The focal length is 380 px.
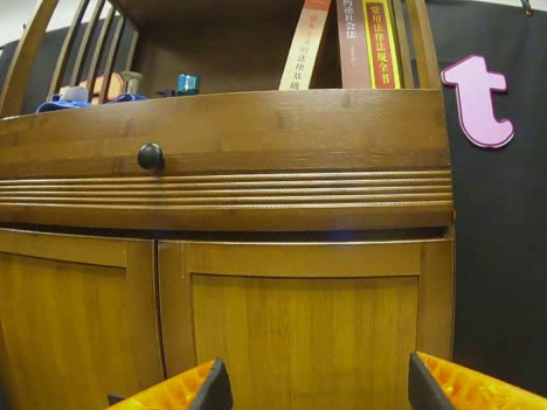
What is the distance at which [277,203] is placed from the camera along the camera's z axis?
32.3 centimetres

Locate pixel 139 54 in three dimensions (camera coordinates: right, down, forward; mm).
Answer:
(-332, -407, 797)

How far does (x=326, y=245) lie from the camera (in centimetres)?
31.5

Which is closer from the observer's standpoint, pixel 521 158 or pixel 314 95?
pixel 314 95

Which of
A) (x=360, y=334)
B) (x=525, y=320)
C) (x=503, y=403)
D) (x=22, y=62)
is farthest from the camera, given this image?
(x=525, y=320)

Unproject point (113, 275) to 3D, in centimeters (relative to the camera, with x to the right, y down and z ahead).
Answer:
(-15.9, 8.0, 34.2)

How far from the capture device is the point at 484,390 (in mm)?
99

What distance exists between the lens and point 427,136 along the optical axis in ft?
1.032

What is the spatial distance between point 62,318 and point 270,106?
13.23 inches

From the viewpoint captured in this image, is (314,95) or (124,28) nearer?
(314,95)

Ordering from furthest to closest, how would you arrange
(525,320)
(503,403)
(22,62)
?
(525,320) > (22,62) > (503,403)

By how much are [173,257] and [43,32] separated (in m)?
0.489

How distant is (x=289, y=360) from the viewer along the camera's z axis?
314 mm

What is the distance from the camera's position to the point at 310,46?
0.498 meters

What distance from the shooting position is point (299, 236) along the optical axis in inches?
12.84

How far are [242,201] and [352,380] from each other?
21.2 cm

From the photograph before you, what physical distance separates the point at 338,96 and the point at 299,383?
307 millimetres

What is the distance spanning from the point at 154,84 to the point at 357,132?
2.032 feet

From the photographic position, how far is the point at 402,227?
30.7 centimetres

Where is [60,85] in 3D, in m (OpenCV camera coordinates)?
(-0.364, -0.219, 0.527)

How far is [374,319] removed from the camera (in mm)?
306

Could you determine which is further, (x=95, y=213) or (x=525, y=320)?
(x=525, y=320)

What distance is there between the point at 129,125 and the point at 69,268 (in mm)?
180
